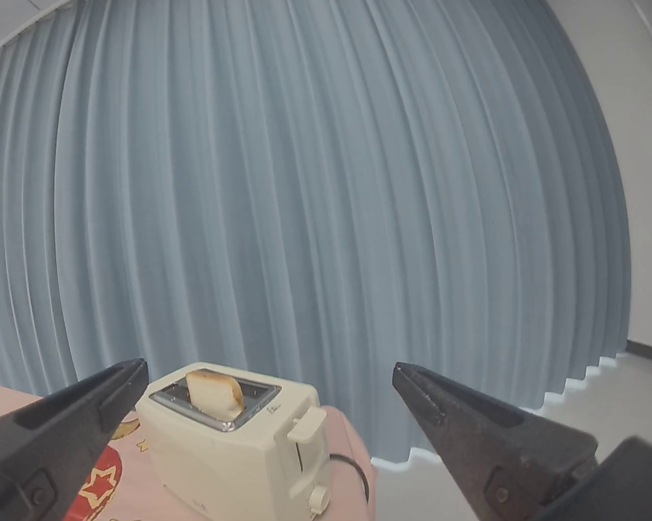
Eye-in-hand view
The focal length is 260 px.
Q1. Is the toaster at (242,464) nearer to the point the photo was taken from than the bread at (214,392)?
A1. Yes.

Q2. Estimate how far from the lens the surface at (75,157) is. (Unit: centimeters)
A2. It's about 78.7 centimeters away.

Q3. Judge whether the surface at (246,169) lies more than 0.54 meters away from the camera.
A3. Yes.

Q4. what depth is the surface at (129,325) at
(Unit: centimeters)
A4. It's roughly 87.2 centimeters from the lens.

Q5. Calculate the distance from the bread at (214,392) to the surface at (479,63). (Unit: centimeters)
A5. About 157.5 centimeters.

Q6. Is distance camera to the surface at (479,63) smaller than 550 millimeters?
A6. No.

